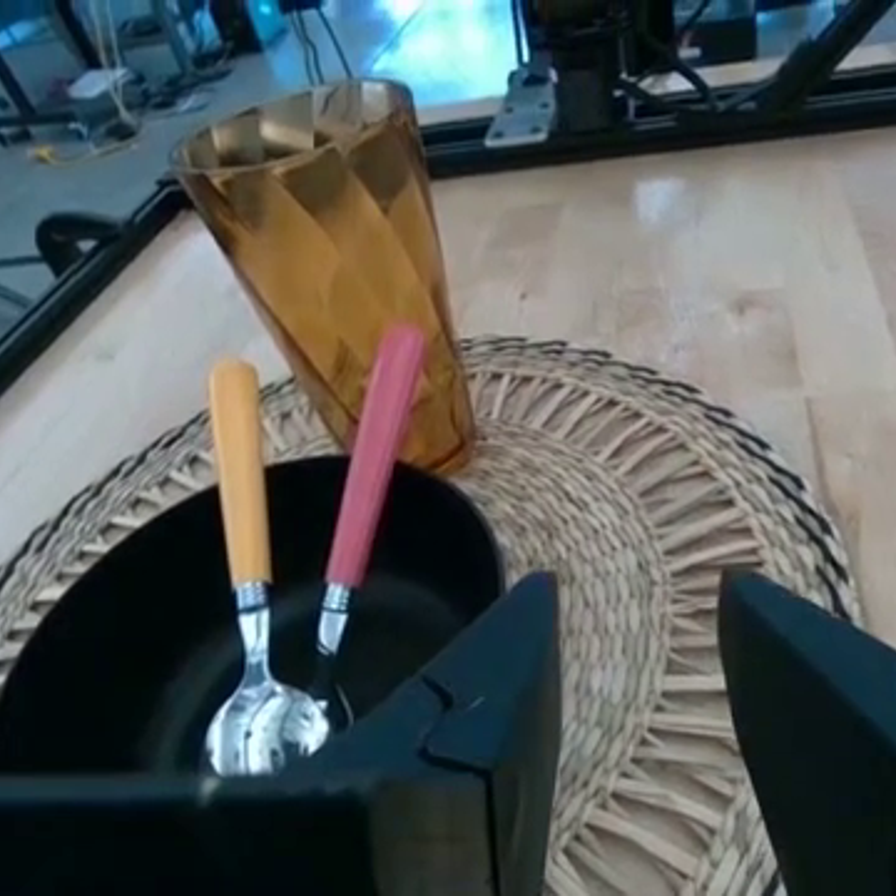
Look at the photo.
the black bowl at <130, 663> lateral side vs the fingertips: left
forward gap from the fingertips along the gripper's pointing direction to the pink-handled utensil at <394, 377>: 0.19 m
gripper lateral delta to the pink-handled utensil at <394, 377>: left: 0.07 m
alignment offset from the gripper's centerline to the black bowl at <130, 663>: left: 0.16 m, down: 0.11 m
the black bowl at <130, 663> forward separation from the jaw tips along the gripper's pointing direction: 0.15 m
